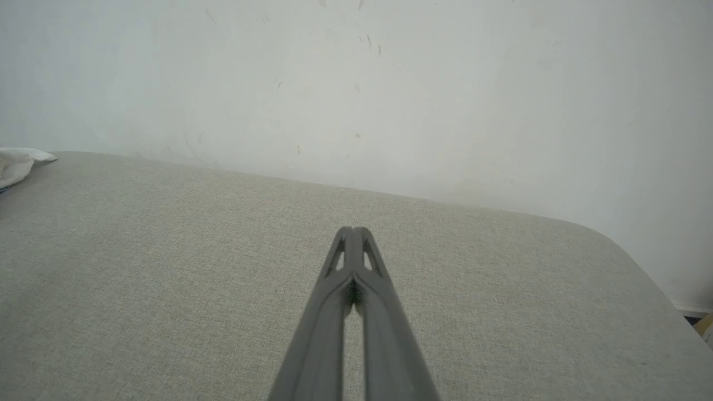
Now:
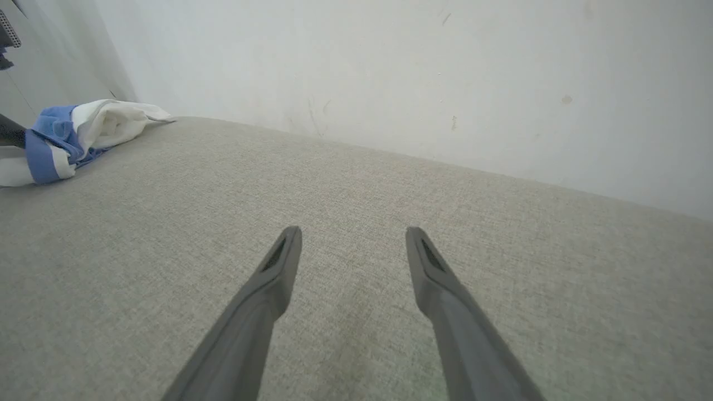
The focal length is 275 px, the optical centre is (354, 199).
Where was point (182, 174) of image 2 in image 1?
[97, 208]
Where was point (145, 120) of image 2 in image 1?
[31, 161]
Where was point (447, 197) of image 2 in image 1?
[278, 203]
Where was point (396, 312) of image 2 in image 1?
[243, 256]
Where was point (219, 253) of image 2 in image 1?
[148, 249]
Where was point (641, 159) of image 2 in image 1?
[400, 166]
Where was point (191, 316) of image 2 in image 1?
[144, 276]
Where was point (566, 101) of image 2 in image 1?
[357, 136]
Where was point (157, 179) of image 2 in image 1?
[77, 214]
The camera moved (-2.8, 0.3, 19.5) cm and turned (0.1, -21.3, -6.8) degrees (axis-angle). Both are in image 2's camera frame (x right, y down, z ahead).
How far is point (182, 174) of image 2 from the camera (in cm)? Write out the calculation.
In image 1: (97, 208)
Lens distortion: too large to triangulate
Depth by eye ≈ 24.8 cm
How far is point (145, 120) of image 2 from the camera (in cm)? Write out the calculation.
In image 1: (31, 161)
Lens distortion: too large to triangulate
Depth by eye ≈ 37.7 cm
